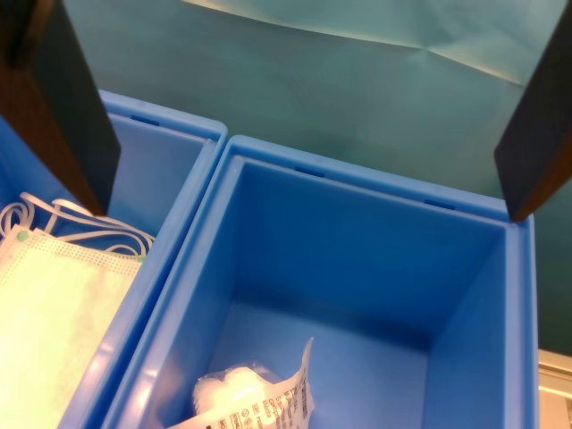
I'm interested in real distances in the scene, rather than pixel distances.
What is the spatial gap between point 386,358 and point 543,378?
0.13m

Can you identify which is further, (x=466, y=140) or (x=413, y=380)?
(x=466, y=140)

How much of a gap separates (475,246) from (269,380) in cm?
14.2

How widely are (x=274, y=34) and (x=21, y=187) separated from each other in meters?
0.20

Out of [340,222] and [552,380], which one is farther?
[552,380]

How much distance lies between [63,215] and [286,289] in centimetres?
15.1

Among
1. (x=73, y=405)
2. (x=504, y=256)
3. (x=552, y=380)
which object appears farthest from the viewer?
(x=552, y=380)

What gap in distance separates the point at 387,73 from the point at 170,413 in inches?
10.74

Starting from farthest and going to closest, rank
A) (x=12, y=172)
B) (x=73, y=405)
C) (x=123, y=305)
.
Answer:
(x=12, y=172) → (x=123, y=305) → (x=73, y=405)

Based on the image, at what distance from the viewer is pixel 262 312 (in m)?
0.36

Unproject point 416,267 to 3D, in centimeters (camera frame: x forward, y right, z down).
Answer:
(31.0, 7.2, 3.1)

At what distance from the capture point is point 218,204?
0.848ft

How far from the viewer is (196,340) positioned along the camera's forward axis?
0.27 meters

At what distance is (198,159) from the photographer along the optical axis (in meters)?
0.27

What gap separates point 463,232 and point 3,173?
0.28 meters

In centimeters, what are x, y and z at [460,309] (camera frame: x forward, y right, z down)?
(31.4, 9.7, 5.5)

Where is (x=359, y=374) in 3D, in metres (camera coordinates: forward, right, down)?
(0.342, 0.044, 0.099)

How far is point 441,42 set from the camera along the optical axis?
14.79 inches

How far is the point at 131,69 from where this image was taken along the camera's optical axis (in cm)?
44.8

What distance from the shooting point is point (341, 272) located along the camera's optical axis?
32.9cm

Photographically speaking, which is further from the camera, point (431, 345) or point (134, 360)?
point (431, 345)

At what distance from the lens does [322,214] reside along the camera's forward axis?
0.29 m

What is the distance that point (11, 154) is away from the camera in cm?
33.2
